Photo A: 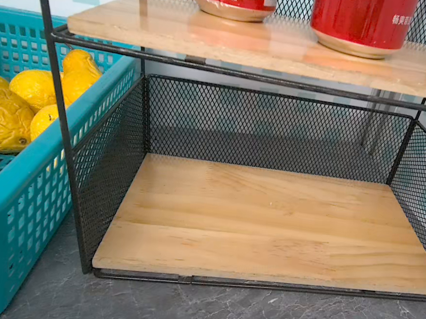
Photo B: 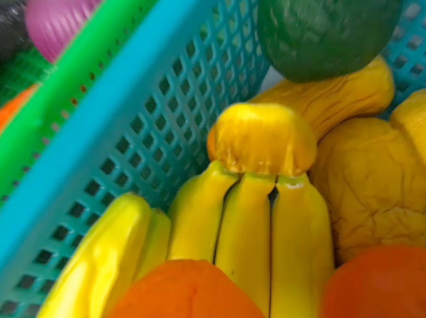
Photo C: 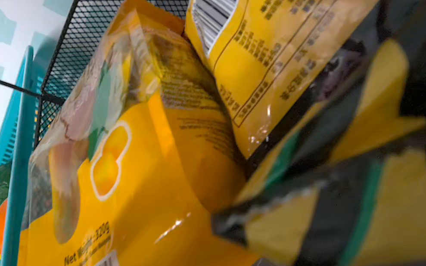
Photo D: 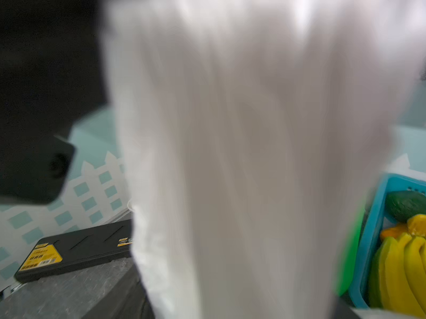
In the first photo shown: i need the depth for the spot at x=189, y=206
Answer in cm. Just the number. 31.1
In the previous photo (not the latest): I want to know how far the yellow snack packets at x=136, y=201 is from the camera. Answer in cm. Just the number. 10.4
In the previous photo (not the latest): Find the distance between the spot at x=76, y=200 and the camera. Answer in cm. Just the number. 13.6
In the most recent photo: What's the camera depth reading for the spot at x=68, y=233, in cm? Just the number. 46.6
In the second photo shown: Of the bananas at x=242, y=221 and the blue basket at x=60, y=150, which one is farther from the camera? bananas
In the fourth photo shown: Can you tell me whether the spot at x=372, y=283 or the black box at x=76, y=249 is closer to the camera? spot at x=372, y=283
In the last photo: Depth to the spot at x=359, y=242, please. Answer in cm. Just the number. 28.1
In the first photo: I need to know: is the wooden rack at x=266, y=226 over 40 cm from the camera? no
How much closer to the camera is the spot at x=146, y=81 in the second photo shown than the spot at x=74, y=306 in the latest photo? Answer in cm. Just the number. 22.0
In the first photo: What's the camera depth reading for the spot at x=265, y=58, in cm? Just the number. 17.8
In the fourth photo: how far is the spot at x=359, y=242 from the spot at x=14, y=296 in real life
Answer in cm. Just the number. 64.6
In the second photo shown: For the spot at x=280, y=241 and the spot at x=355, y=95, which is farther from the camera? spot at x=355, y=95
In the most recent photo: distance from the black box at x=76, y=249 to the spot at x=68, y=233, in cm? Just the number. 6.2
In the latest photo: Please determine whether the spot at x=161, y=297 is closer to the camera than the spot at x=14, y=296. yes
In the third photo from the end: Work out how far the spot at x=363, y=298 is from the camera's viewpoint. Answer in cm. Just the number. 12.1
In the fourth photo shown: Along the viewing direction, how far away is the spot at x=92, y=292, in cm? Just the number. 37.2
